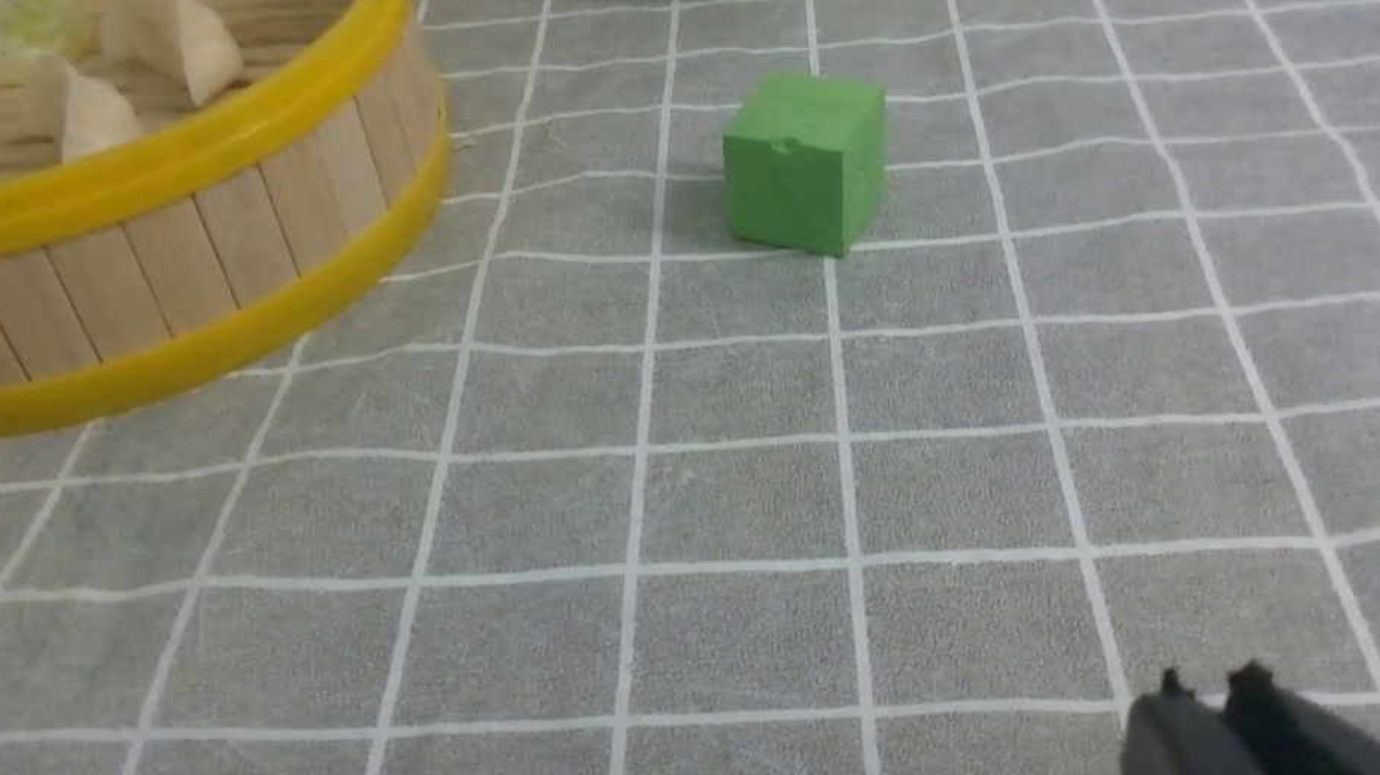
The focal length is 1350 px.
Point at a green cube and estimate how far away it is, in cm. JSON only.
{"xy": [808, 160], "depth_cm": 35.8}
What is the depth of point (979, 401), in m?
0.327
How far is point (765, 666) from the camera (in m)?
0.276
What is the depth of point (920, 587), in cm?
28.7
